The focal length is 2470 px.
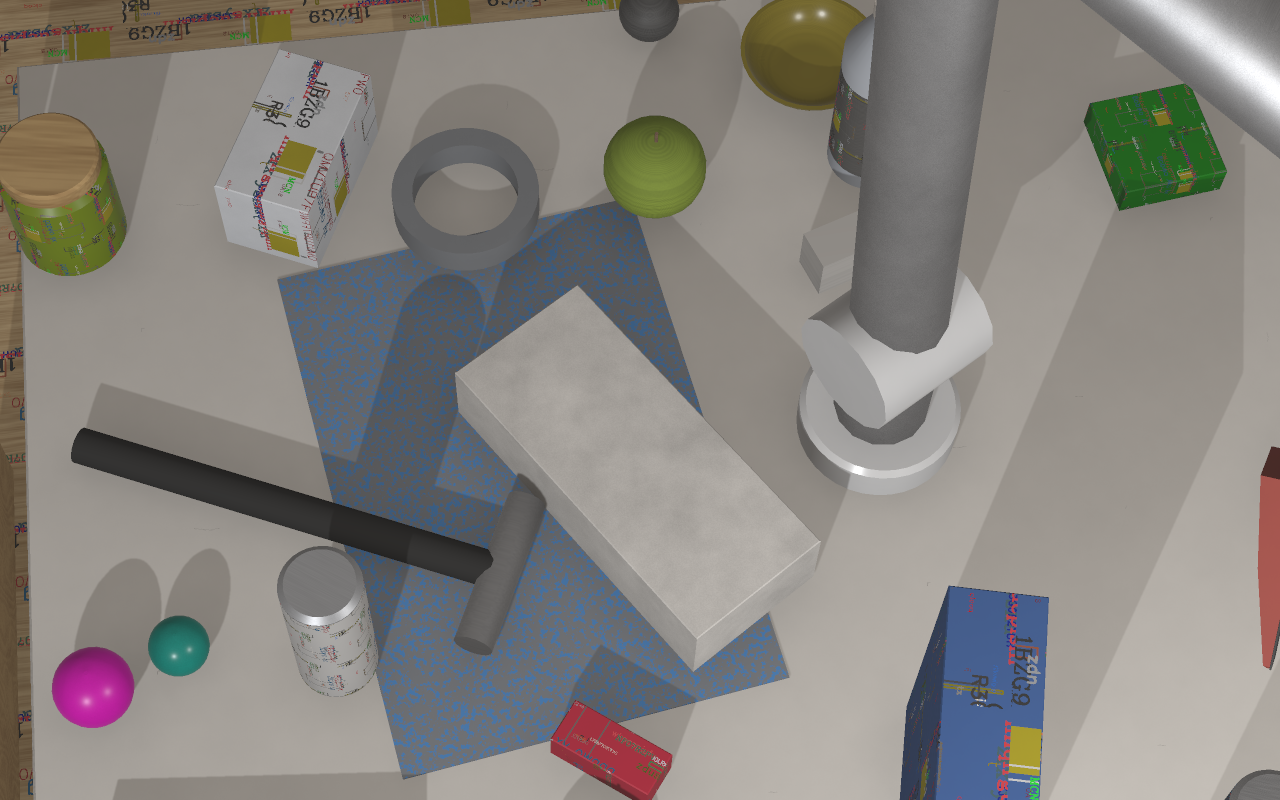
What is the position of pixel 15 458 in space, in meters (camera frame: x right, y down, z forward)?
(-0.621, 0.058, 2.462)

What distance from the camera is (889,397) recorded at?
5.133ft

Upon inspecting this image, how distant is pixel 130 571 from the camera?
1662 millimetres

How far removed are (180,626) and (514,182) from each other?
16.30 inches

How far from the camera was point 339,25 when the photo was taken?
8.877ft

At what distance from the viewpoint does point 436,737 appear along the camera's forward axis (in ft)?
5.289

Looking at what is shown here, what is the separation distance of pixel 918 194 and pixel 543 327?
357mm

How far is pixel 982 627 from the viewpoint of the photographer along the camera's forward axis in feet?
4.697

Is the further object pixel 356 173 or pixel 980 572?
pixel 356 173

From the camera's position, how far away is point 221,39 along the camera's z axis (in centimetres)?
269.4

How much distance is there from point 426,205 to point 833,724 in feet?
1.588

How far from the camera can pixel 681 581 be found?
1600mm

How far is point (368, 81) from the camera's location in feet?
5.759

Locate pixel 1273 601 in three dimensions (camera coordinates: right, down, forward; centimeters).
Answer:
(34.9, 11.1, 136.3)

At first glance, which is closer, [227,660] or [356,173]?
[227,660]

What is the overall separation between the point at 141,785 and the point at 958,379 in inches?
24.52

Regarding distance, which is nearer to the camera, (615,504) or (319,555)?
(319,555)
